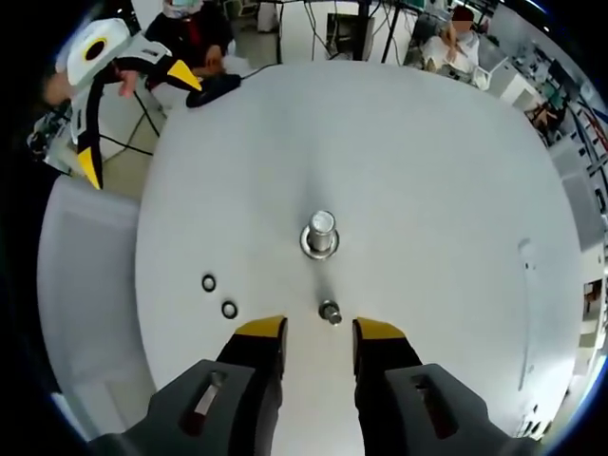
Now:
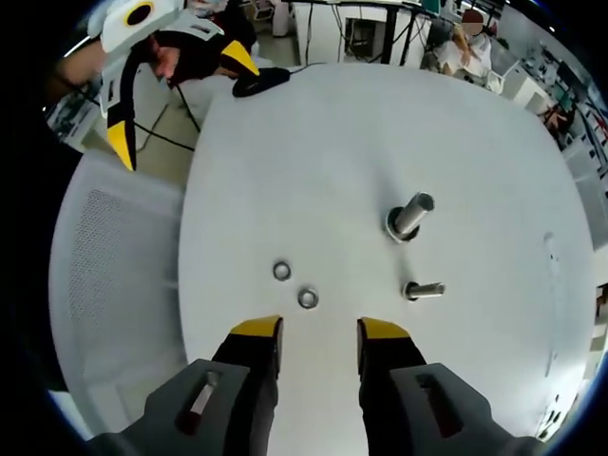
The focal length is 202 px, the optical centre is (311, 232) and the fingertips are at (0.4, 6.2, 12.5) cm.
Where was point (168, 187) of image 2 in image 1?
[127, 204]
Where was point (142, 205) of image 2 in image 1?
[106, 222]
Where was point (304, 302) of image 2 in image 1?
[227, 313]
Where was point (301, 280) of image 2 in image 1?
[224, 292]
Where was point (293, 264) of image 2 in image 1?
[217, 277]
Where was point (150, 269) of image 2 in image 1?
[114, 277]
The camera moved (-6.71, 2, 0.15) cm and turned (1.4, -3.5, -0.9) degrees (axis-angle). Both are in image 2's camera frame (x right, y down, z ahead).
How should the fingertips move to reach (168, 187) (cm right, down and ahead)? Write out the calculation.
In image 1: (127, 204)
Lens distortion: too large to triangulate
Depth ≈ 22.1 cm
Right of the camera ≈ -19.5 cm
Down from the camera ≈ -6.1 cm
Offset = (right, down, depth) - fingertips = (-19.5, -6.1, 22.1) - (0.4, 6.2, 12.5) = (-19.9, -12.3, 9.6) cm
Between the fingers? no
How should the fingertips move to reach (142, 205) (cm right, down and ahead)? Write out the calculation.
In image 1: (106, 222)
Lens distortion: too large to triangulate
Depth ≈ 19.4 cm
Right of the camera ≈ -21.9 cm
Down from the camera ≈ -3.5 cm
Offset = (right, down, depth) - fingertips = (-21.9, -3.5, 19.4) - (0.4, 6.2, 12.5) = (-22.3, -9.7, 6.9) cm
Between the fingers? no
